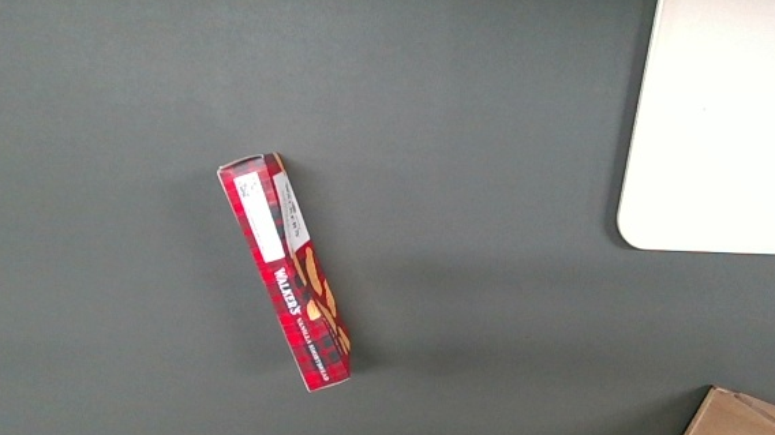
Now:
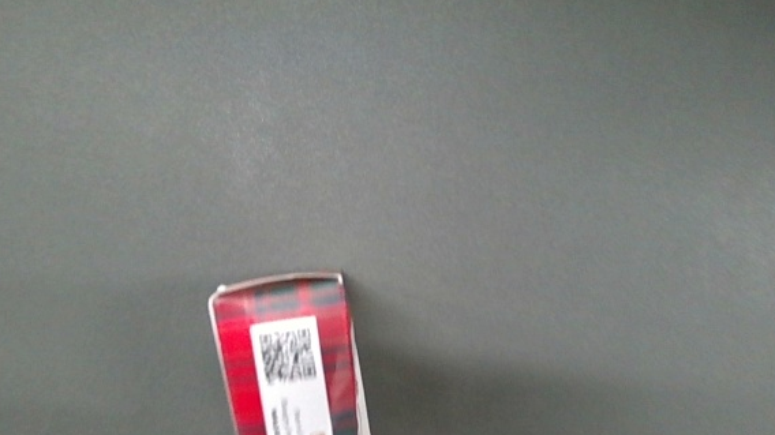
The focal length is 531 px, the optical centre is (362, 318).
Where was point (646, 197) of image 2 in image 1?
[417, 88]
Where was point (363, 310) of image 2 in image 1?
[290, 169]
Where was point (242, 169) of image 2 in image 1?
[219, 109]
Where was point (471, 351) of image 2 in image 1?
[346, 181]
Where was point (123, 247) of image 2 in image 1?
[172, 158]
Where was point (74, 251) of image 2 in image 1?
[150, 164]
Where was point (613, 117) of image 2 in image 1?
[393, 50]
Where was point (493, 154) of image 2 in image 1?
[337, 80]
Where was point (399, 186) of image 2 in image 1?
[295, 104]
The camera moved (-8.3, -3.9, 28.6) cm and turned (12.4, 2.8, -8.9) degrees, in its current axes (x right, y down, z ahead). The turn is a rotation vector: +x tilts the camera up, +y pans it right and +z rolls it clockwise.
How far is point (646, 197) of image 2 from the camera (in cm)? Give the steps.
Same point in image 1: (417, 88)
Lens distortion: small
With the camera's turn undone = (417, 88) rotated by (-12.4, -2.8, 8.9) degrees = (412, 223)
Disparity in x = 412 − 646 = -234 px
Pixels from centre = 412 − 362 = 50 px
Depth = (focal length × move right − pixels from centre × move ahead) ÷ disparity = (531 × (-8.3) − 50 × 28.6) ÷ (-234) = (-4407.3 − 1430) ÷ (-234) = -5837.3 ÷ (-234) = 24.9 cm
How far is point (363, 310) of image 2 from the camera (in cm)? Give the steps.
Same point in image 1: (290, 169)
Lens distortion: small
With the camera's turn undone = (290, 169) rotated by (-12.4, -2.8, 8.9) degrees = (281, 276)
Disparity in x = 281 − 363 = -82 px
Pixels from centre = 281 − 362 = -81 px
Depth = (focal length × move right − pixels from centre × move ahead) ÷ disparity = (531 × (-8.3) − (-81) × 28.6) ÷ (-82) = (-4407.3 − (-2316.6)) ÷ (-82) = -2090.7 ÷ (-82) = 25.5 cm
